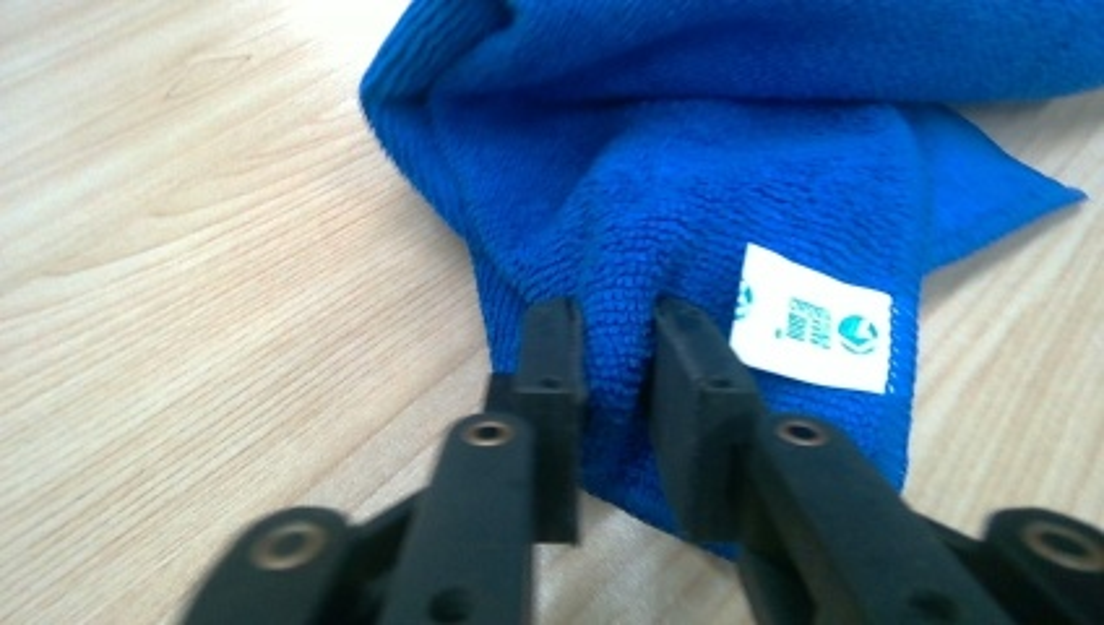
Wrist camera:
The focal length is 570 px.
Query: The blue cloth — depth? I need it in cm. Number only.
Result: 11.9
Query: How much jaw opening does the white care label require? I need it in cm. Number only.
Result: 2.5
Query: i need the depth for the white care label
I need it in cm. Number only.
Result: 9.1
